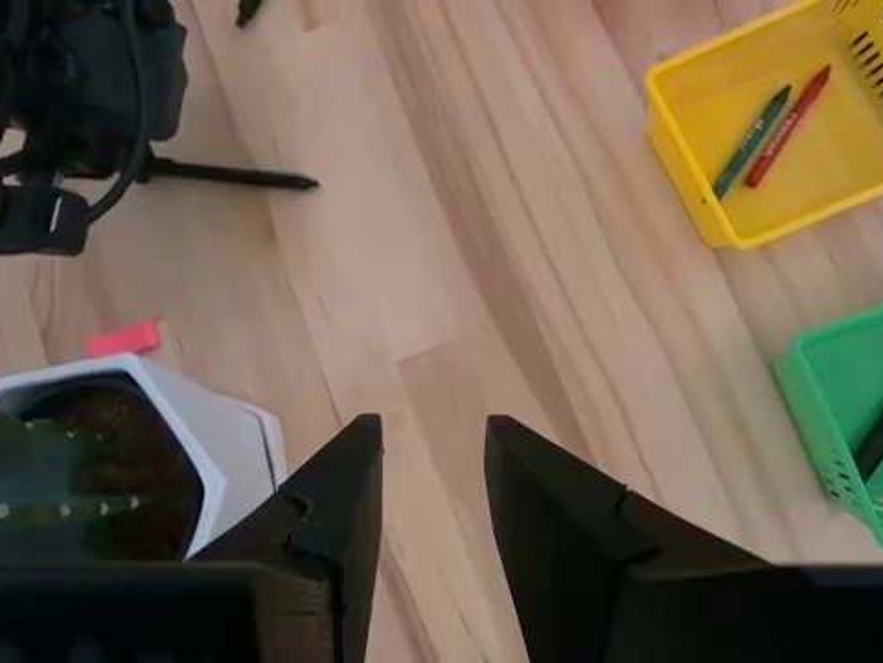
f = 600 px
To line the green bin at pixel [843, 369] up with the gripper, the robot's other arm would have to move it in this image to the left.
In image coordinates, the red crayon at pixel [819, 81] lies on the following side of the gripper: right.
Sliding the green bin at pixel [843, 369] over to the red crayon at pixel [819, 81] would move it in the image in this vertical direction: up.
